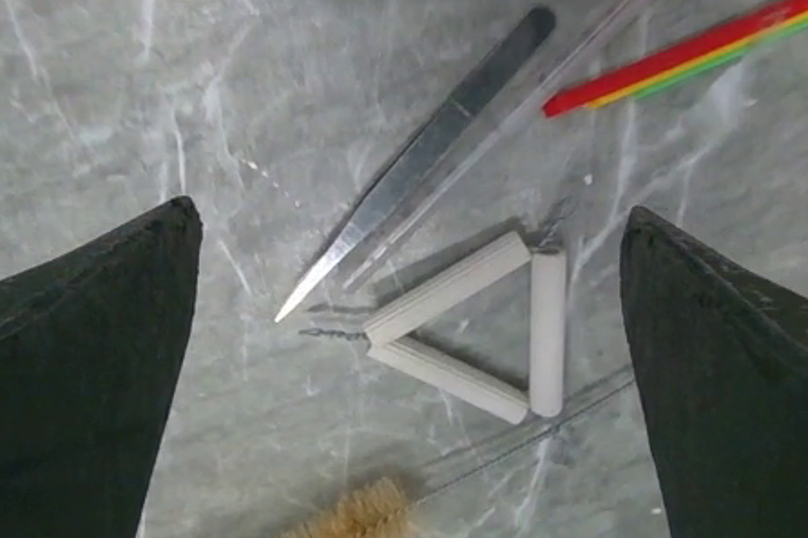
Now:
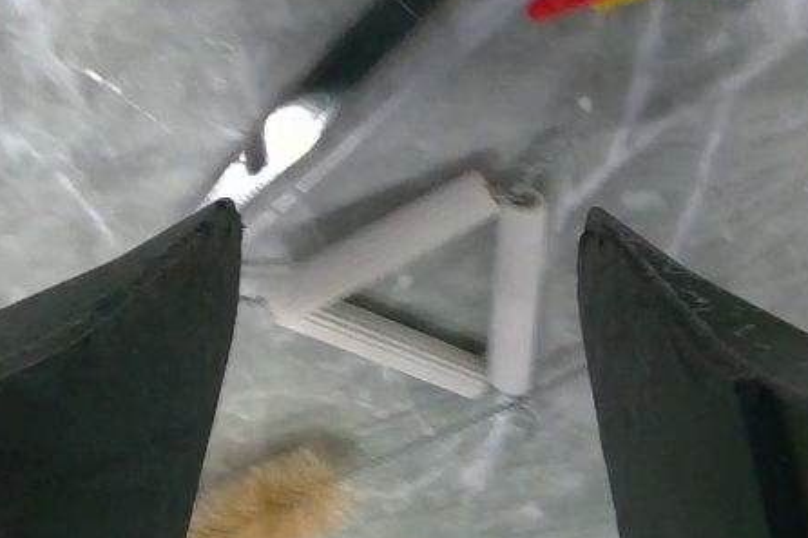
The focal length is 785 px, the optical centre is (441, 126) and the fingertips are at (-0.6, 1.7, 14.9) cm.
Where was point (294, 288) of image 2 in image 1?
[380, 328]
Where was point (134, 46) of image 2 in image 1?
[281, 143]
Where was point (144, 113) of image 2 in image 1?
[283, 192]
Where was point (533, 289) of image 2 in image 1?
[560, 325]
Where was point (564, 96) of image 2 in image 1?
[573, 174]
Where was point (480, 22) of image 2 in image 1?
[513, 121]
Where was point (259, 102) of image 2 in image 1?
[362, 182]
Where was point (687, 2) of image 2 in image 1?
[651, 104]
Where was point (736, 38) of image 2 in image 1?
[688, 129]
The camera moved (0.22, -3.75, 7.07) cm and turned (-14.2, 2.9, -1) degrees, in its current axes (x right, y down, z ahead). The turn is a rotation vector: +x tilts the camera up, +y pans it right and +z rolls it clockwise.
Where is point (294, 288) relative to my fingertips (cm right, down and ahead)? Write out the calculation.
In image 1: (380, 328)
Lens distortion: small
Corrected for the turn = (380, 328) rotated by (14.2, -2.9, 1) degrees = (340, 128)
Shift in y = 128 − 288 = -160 px
Pixels from centre = 128 − 126 = 2 px
Depth = (focal length × move down − pixels from centre × move ahead) ÷ shift = (785 × (-3.75) − 2 × 7.07) ÷ (-160) = (-2943.75 − 14.14) ÷ (-160) = -2957.89 ÷ (-160) = 18.5 cm
Right of the camera = (x − centre x) × depth ÷ focal length = (294 − 441) × 18.5 ÷ 785 = -3.5 cm
Down from the camera = (y − centre y) × depth ÷ focal length = (288 − 126) × 18.5 ÷ 785 = 3.8 cm
Offset = (right, down, depth) − fingertips = (-3.5, 3.8, 18.5) − (-0.6, 1.7, 14.9) = (-2.9, 2.1, 3.6) cm
If I closed now, would that point be between the fingertips? no
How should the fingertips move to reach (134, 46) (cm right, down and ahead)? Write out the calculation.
In image 1: (281, 143)
Lens distortion: small
Corrected for the turn = (281, 143) rotated by (14.2, -2.9, 1) degrees = (236, -59)
Shift in y = -59 − 46 = -105 px
Pixels from centre = -59 − 126 = -185 px
Depth = (focal length × move down − pixels from centre × move ahead) ÷ shift = (785 × (-3.75) − (-185) × 7.07) ÷ (-105) = (-2943.75 − (-1307.95)) ÷ (-105) = -1635.8 ÷ (-105) = 15.6 cm
Right of the camera = (x − centre x) × depth ÷ focal length = (134 − 441) × 15.6 ÷ 785 = -6.1 cm
Down from the camera = (y − centre y) × depth ÷ focal length = (46 − 126) × 15.6 ÷ 785 = -1.6 cm
Offset = (right, down, depth) − fingertips = (-6.1, -1.6, 15.6) − (-0.6, 1.7, 14.9) = (-5.5, -3.3, 0.7) cm
If I closed now, would that point be between the fingertips? no
